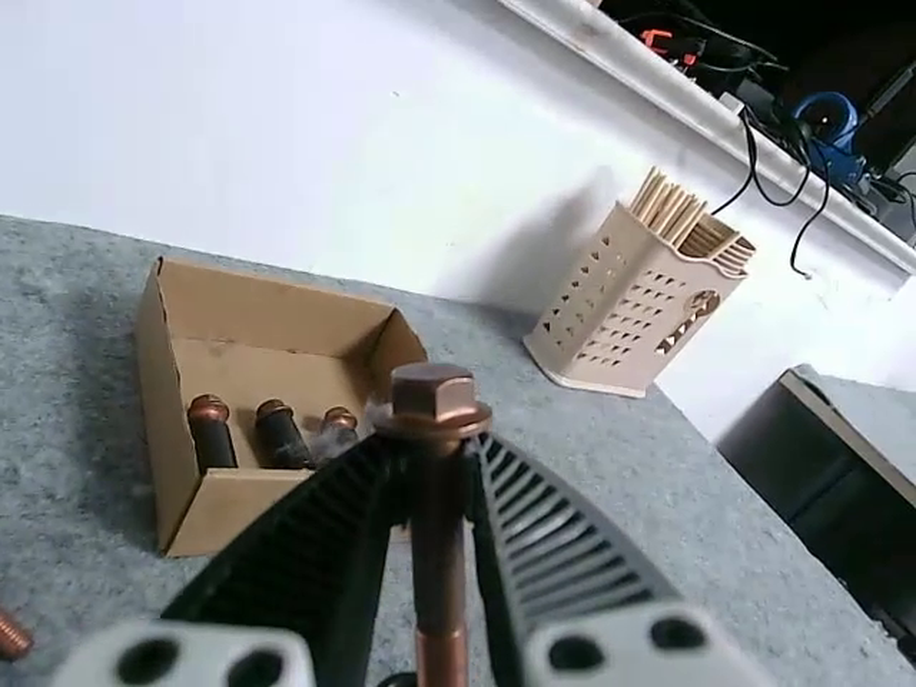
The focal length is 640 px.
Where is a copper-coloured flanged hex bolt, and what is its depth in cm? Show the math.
Position in the image: (278, 432)
Opposite edges: (264, 446), (298, 431)
Size in the image = sqrt((298 - 264)^2 + (446 - 431)^2) = 37 px
Actual size: about 1.9 cm
Depth = focal length * actual size / size in the image = 640 * 1.9 / 37 = 32.9 cm
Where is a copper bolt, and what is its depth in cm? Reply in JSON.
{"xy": [15, 636], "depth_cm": 21.4}
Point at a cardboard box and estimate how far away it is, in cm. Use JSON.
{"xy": [246, 339], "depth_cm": 40.6}
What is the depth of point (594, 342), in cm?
59.7
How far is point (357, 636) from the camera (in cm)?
9.2
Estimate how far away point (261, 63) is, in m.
0.418
